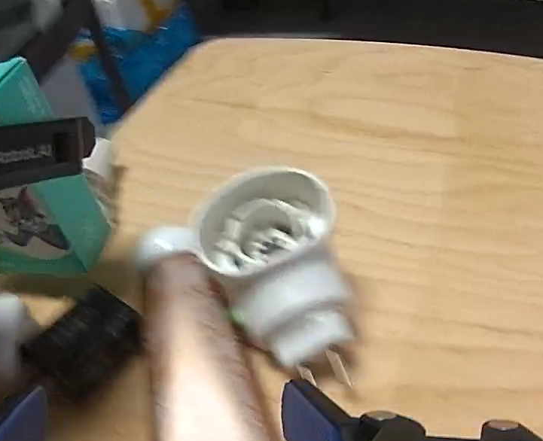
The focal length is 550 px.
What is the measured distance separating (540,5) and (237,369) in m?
1.39

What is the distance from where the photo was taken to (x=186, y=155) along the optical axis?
1.119ft

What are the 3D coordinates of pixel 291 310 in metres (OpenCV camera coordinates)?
(0.008, 0.032, 0.201)

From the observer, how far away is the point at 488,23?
4.020 feet

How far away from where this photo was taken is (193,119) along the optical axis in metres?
0.37

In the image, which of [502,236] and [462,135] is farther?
[462,135]

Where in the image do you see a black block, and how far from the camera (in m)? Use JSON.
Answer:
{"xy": [85, 339], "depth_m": 0.217}

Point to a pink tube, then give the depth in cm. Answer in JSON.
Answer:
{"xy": [205, 407], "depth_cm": 19.0}

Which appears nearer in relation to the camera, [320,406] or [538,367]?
[320,406]

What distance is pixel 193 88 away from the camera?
40.5cm

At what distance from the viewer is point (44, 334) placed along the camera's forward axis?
0.727ft

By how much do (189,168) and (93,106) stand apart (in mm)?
415

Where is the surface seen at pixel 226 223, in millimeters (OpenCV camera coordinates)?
(-18, 1, 219)

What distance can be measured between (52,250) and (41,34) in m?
0.25

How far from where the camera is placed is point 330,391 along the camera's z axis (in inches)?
8.20

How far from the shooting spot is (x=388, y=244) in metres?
0.26

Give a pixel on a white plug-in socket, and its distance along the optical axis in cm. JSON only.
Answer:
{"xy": [273, 249], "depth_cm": 21.5}

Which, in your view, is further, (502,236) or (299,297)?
(502,236)

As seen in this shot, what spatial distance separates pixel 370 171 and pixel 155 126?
155 mm

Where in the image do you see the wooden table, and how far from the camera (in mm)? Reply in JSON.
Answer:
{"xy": [462, 181], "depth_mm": 286}

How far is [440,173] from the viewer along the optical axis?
29.3 cm
